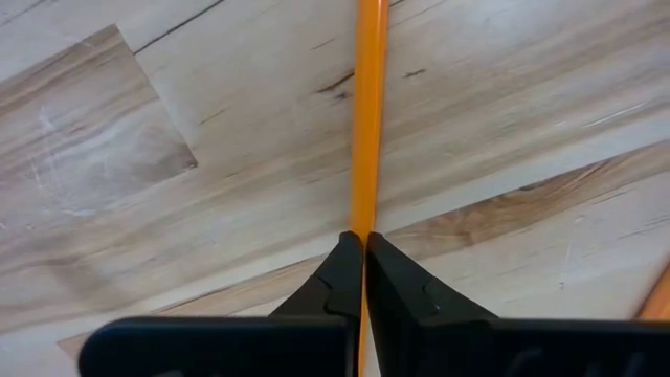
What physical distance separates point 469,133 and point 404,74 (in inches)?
1.04

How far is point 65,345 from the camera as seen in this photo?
0.139 metres

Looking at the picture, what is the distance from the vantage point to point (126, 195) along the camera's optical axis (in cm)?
11.0

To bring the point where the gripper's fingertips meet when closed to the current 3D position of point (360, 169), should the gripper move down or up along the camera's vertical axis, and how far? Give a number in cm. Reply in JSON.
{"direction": "up", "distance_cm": 2.6}

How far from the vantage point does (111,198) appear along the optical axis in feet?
0.363

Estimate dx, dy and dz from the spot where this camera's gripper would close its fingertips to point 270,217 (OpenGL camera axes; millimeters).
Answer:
(-32, 10, -2)

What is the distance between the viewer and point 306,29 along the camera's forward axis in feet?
0.293

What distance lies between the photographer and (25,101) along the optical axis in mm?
99

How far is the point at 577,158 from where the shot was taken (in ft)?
0.333

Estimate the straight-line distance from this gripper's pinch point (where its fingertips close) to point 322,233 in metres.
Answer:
0.016

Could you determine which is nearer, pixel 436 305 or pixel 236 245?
pixel 436 305

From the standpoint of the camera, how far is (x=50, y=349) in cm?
14.0

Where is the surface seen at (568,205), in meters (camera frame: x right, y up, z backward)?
(0.074, -0.005, -0.108)

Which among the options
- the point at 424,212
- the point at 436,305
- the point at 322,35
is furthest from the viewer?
the point at 424,212

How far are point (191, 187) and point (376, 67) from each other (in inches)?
2.67

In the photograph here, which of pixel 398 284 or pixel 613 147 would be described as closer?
pixel 398 284

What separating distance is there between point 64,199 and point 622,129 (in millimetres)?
176

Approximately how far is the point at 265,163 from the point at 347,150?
25 mm

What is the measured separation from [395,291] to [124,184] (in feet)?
0.304

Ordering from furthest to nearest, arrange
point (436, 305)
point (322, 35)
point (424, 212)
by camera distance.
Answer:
point (424, 212)
point (322, 35)
point (436, 305)

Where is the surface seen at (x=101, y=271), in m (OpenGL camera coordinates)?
(-0.087, -0.029, -0.123)

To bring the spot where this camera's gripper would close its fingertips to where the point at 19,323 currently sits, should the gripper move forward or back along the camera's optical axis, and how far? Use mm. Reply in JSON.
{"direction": "forward", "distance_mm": 25}

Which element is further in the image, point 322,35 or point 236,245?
point 236,245

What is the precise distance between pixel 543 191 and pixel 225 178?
0.100 metres

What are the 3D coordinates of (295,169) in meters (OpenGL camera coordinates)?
(-0.013, 0.007, -0.105)

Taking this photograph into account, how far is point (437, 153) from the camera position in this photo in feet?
0.336

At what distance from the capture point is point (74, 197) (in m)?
0.111
